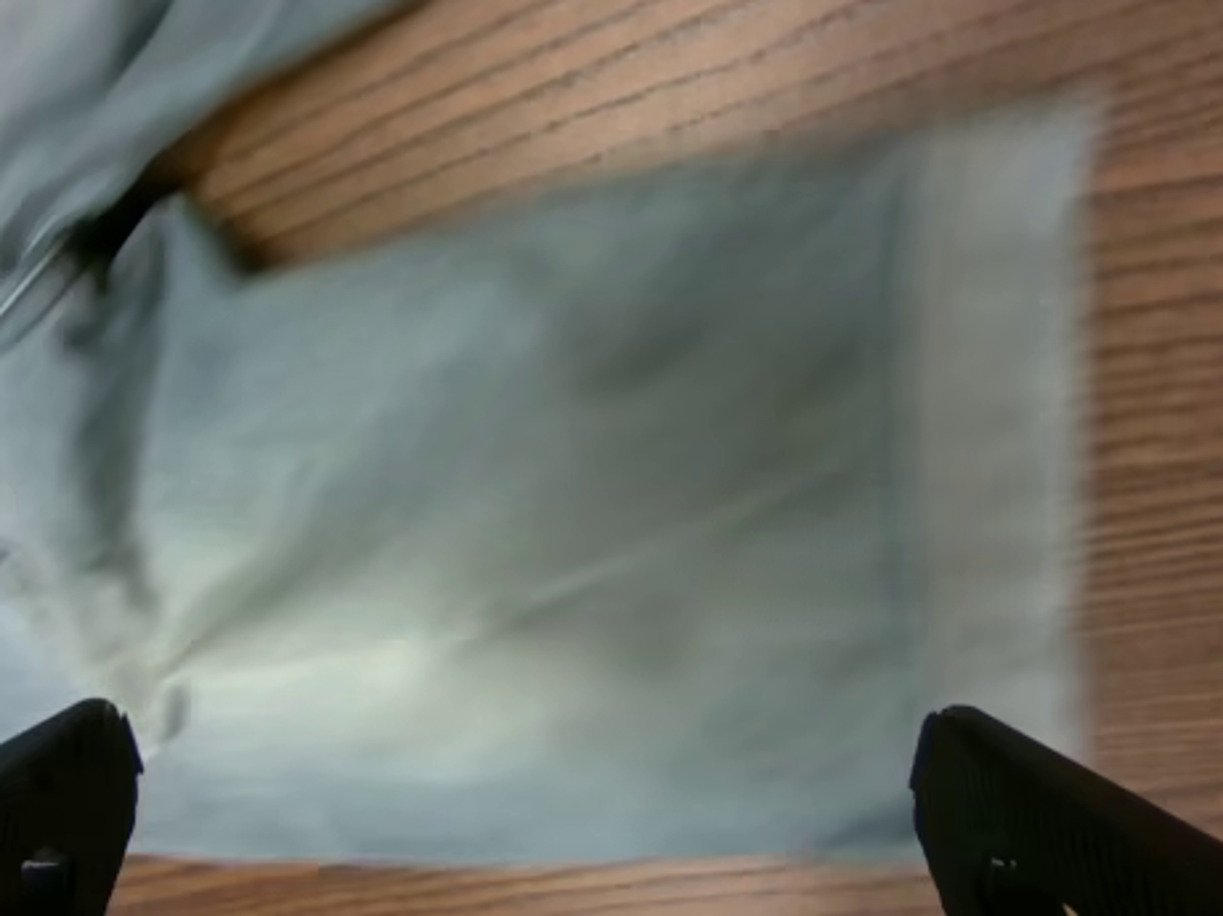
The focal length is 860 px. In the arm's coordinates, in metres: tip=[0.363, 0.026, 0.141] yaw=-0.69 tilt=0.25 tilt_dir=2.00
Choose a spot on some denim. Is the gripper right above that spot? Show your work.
Denim: pixel (526, 519)
Going straight down, the gripper lands at: (651, 395)
Gap right in the image ≈ -0.034 m
Gap up in the image ≈ -0.040 m
Image right, in the arm's axes = (cos(yaw), sin(yaw)) = (cos(-0.69), sin(-0.69)) = (0.771, -0.637)
Image up, in the arm's axes = (-sin(yaw), cos(yaw)) = (0.637, 0.771)
Move = gap right × image right + gap up × image up = -0.034 × (0.771, -0.637) + (-0.040) × (0.637, 0.771) = (-0.052, -0.009) m
Goal = tip + move = (0.363, 0.026) + (-0.052, -0.009) = (0.311, 0.017) m
Length of the move = √((-0.052)² + (-0.009)²) = 0.053 m
Lined up (within 0.02 m)? 0.053 ≥ 0.02, so no
